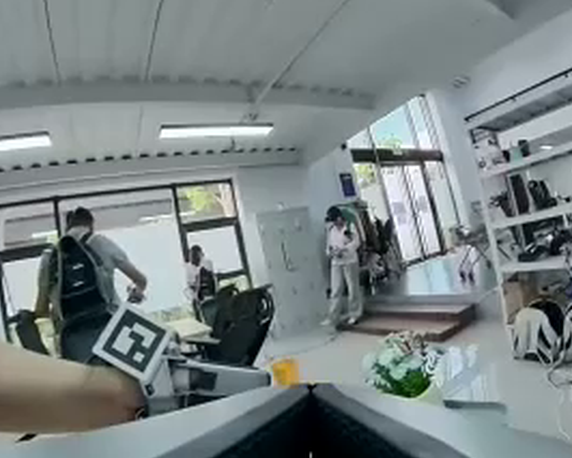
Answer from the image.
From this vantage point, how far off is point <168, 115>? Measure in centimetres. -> The estimated depth of point <168, 115> from the camera is 339.4 cm.
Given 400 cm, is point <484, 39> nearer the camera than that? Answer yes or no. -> Yes
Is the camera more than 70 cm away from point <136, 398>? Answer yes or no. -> No
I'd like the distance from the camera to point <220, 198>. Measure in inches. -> In camera coordinates, point <220, 198> has a depth of 195.1 in.
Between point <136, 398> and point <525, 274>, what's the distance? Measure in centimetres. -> The estimated distance from point <525, 274> to point <136, 398> is 280.4 cm.
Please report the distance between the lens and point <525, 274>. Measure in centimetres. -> The camera sees point <525, 274> at a depth of 219.5 cm.
